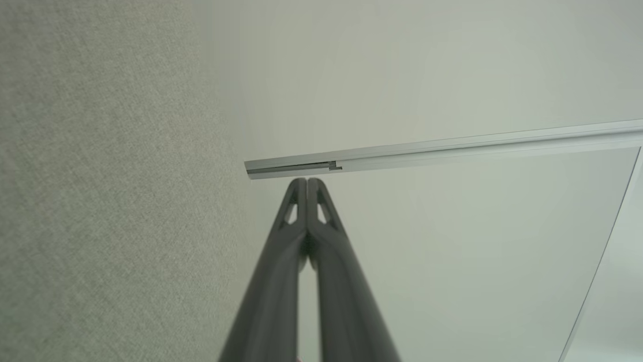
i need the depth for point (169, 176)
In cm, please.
24.0 centimeters
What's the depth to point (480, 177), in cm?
77.0 centimeters
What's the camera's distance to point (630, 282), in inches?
34.7 inches
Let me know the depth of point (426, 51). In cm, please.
60.8 centimeters
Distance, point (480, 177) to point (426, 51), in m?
0.376 meters
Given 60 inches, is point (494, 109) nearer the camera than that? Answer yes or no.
yes
